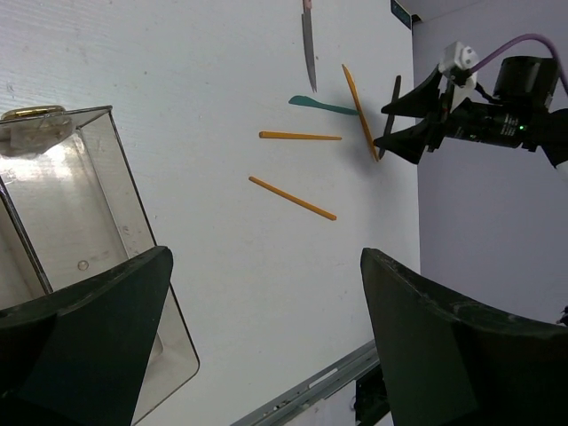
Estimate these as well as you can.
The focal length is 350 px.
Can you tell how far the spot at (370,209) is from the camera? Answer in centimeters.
The spot at (370,209) sits about 64.7 cm away.
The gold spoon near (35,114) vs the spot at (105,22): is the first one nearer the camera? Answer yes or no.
Yes.
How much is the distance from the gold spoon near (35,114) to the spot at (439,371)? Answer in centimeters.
That's roughly 25.5 cm.
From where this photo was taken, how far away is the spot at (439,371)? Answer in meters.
About 0.078 m.
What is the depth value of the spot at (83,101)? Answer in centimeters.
Depth: 29.0 cm.
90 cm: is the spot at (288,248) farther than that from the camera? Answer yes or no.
No.
